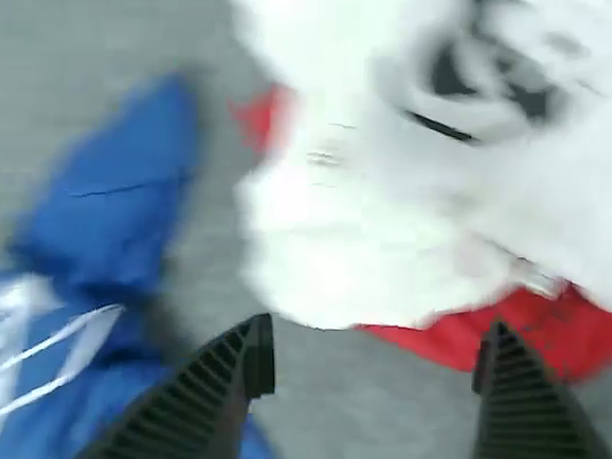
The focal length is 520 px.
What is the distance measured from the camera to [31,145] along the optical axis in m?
0.338

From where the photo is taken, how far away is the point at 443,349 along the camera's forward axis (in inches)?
10.79

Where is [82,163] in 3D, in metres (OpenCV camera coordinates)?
(-0.124, -0.037, 0.290)

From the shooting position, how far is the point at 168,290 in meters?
0.308

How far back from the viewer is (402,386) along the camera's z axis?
0.279m

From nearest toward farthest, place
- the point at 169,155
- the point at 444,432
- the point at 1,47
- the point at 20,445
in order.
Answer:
the point at 20,445 < the point at 444,432 < the point at 169,155 < the point at 1,47

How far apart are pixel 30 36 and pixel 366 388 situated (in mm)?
312

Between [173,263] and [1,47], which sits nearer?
[173,263]

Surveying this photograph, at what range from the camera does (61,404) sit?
0.250 metres

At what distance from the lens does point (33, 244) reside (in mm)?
296

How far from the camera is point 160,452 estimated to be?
3.31 inches

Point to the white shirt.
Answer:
[454, 169]

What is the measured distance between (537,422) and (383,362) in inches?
7.79

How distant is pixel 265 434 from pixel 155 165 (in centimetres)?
16.6

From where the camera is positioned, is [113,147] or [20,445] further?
[113,147]

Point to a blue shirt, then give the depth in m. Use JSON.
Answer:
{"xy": [88, 295], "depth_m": 0.282}

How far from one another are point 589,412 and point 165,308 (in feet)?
0.777

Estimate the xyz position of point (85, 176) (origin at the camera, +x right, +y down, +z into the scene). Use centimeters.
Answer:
(-12.3, -2.9, 28.9)

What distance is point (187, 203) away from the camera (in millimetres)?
312
